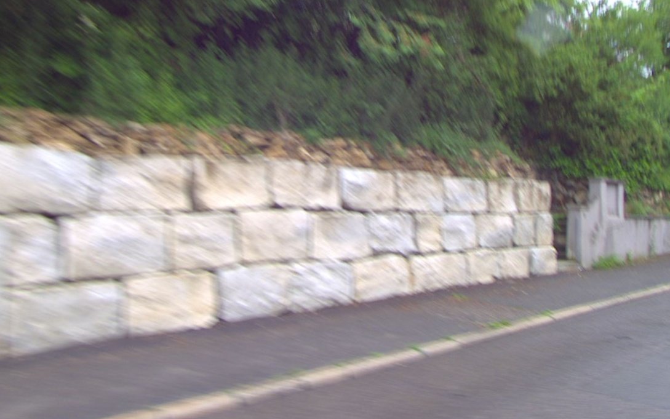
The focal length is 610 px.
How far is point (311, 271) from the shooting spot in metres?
8.58

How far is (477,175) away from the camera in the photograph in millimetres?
12399

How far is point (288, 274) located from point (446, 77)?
6.79 meters

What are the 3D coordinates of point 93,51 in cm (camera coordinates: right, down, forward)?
(-370, -233, 904)

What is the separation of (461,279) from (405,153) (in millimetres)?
2435

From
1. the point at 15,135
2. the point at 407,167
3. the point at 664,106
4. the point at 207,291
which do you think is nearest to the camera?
the point at 15,135

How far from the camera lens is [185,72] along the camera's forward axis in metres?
8.97

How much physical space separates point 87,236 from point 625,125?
15.2 meters

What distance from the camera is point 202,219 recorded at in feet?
24.5

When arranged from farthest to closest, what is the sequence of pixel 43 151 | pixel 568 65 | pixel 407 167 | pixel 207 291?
pixel 568 65 → pixel 407 167 → pixel 207 291 → pixel 43 151

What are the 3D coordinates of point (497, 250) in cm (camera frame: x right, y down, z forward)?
(312, 76, 1213)

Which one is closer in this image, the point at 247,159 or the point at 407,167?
the point at 247,159

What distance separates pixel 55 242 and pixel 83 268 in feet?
1.30

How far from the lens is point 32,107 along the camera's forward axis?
730cm

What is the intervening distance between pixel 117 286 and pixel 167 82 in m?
3.99

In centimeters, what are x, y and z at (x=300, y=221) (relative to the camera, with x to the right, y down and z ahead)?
(-50, 15, 864)

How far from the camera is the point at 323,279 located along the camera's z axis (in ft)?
28.7

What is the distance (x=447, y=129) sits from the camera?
12601mm

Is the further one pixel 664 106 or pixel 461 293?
pixel 664 106

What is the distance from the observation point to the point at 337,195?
9.34 m

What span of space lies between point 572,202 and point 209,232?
402 inches

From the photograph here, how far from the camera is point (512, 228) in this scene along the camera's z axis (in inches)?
492

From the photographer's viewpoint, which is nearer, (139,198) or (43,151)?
(43,151)
